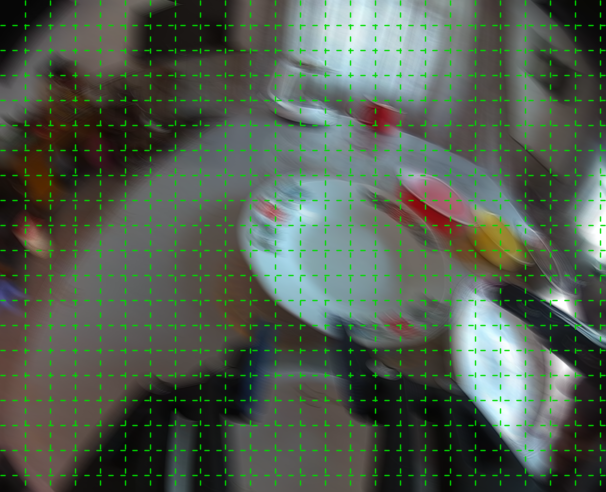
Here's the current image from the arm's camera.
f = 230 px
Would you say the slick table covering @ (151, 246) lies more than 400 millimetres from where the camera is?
No.
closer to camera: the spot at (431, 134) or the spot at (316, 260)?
The spot at (316, 260), I think.
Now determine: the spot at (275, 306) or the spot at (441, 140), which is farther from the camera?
My answer is the spot at (441, 140).
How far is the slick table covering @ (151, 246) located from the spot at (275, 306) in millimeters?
Around 145 millimetres, point to point.
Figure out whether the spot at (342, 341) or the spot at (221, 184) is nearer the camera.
Should be the spot at (342, 341).
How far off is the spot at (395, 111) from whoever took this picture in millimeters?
About 519 millimetres from the camera.
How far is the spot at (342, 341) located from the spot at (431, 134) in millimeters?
approx 1896 millimetres
